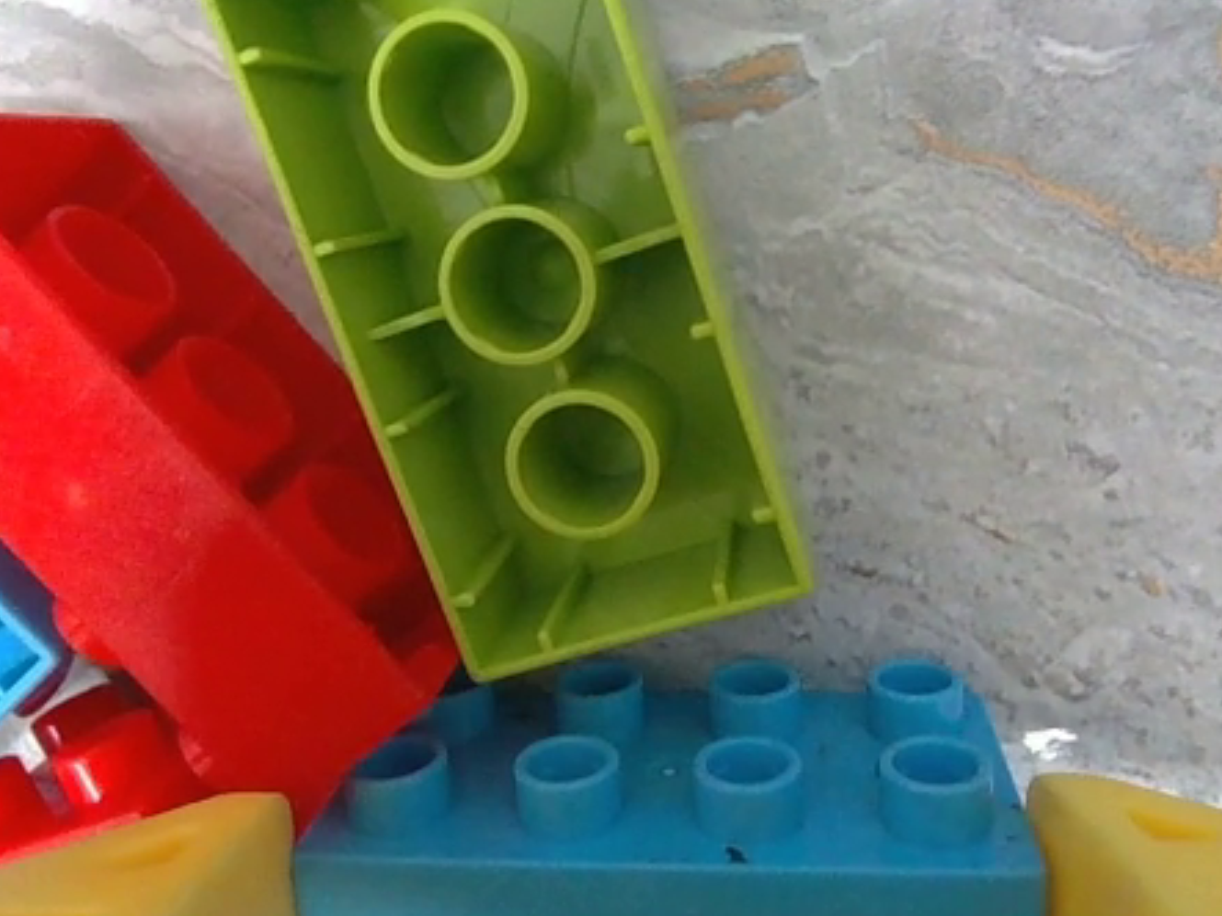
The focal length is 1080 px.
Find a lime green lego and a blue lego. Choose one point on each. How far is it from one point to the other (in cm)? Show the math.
Lime green lego: pixel (442, 62), depth ≈ 9.6 cm
Blue lego: pixel (748, 867), depth ≈ 8.4 cm
Offset in the image plane ≈ 7.2 cm
Depth offset = 9.6 − 8.4 = 1.2 cm
Distance = √(offset in the image plane² + depth offset²) = √(7.2² + 1.2²) = 7.3 cm
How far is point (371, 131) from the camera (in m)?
0.10
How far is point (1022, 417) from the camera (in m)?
0.11
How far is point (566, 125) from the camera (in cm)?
10.0
